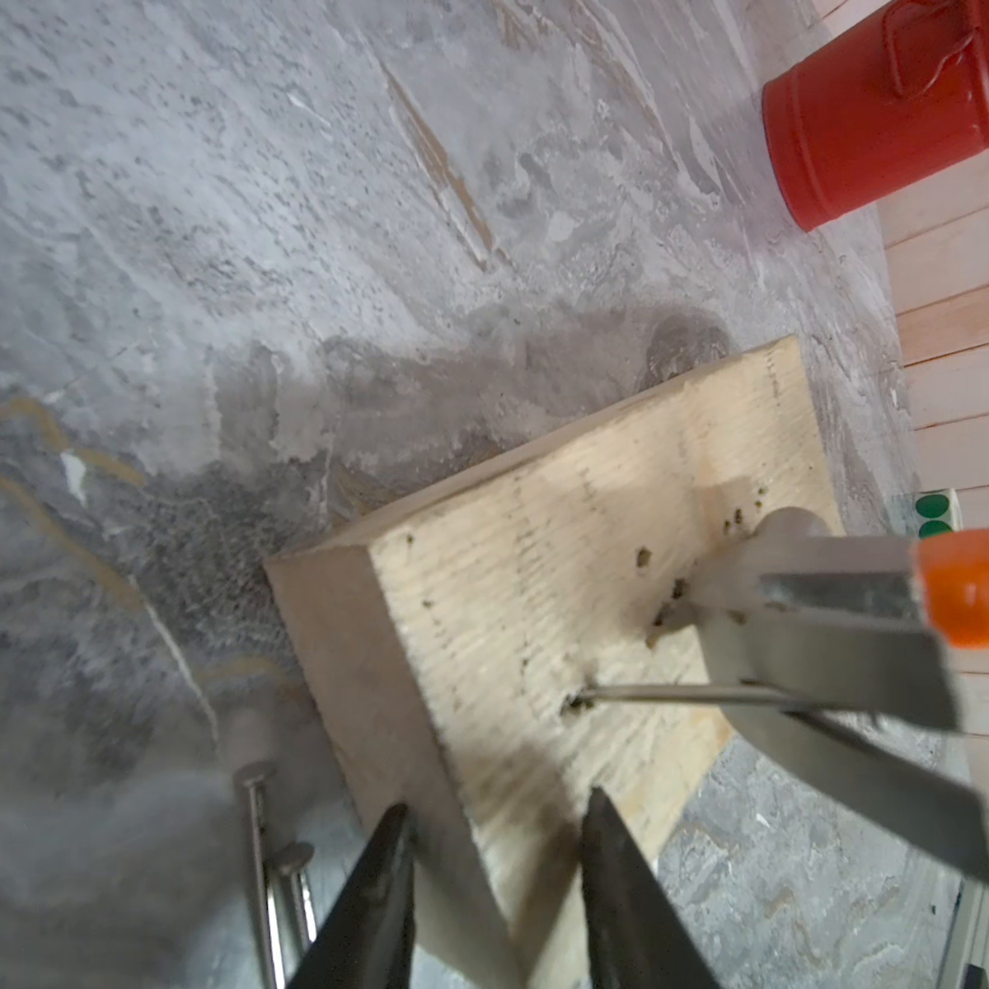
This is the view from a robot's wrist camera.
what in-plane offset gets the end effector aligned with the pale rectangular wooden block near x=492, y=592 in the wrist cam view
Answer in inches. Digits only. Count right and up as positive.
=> (+0.0, +1.4)
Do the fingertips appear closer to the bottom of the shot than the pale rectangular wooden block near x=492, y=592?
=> yes
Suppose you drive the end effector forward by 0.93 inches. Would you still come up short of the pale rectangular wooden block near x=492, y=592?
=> no
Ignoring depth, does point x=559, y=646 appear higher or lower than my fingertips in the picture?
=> higher
